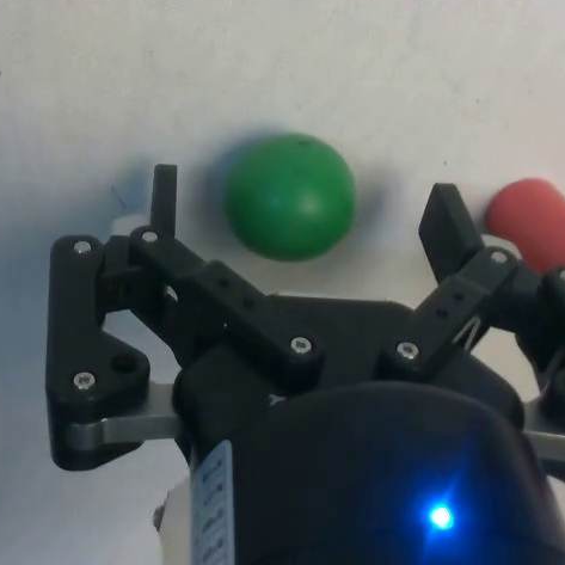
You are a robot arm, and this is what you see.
The real-world distance between the cylinder at (541, 222) and the ball at (290, 195) is approximately 9.7 cm.
The real width of the ball at (290, 195) is roughly 4.3 cm.
The distance between the lens and the ball at (290, 195) is 22.6 cm.
